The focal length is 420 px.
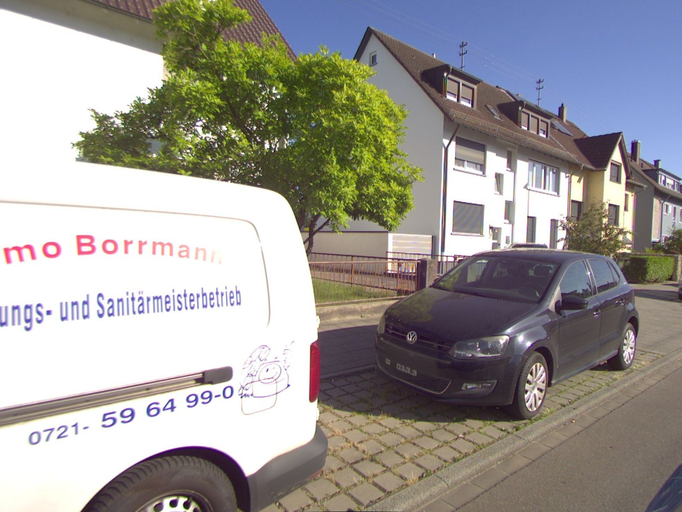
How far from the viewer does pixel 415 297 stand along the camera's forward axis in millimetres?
4527

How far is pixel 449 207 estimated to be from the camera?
17875 mm

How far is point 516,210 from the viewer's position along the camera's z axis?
21313 mm

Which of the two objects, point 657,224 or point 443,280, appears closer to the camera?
point 443,280

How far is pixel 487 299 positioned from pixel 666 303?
31.7 feet

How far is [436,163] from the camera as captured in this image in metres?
17.8

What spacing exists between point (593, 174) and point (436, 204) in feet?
49.6

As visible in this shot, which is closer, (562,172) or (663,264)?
(663,264)

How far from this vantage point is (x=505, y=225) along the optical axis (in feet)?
68.4

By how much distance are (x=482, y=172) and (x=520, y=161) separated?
341 centimetres

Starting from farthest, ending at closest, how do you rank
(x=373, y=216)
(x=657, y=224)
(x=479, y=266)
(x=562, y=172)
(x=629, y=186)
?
1. (x=657, y=224)
2. (x=629, y=186)
3. (x=562, y=172)
4. (x=373, y=216)
5. (x=479, y=266)

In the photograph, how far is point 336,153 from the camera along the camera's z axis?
247 inches

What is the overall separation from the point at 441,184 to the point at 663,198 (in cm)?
3187

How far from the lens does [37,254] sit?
4.96 feet

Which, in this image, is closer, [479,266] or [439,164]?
[479,266]

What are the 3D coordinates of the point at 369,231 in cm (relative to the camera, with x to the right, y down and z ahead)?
(115, -91, 1674)

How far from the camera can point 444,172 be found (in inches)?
693

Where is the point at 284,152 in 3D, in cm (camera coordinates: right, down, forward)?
(-97, -173, 738)

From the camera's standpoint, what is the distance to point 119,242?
168cm

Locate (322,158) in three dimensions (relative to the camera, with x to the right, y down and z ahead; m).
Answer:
(-0.26, -1.38, 6.26)

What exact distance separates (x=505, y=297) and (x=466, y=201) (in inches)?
610

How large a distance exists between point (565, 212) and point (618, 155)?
254 inches

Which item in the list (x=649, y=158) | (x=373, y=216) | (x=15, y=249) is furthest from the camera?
(x=649, y=158)
